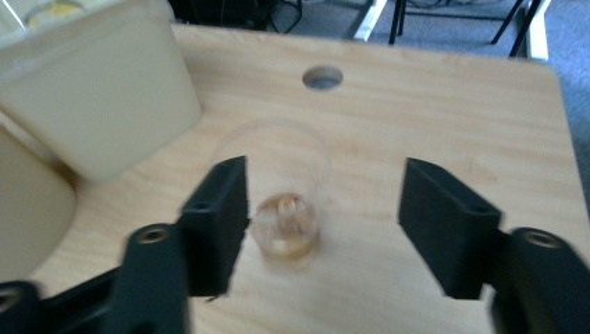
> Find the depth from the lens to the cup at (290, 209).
approx. 240 millimetres
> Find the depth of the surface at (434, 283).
approx. 212 millimetres
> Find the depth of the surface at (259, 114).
approx. 340 millimetres
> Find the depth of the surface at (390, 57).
approx. 379 millimetres
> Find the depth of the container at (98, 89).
approx. 249 millimetres
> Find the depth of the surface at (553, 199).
approx. 240 millimetres
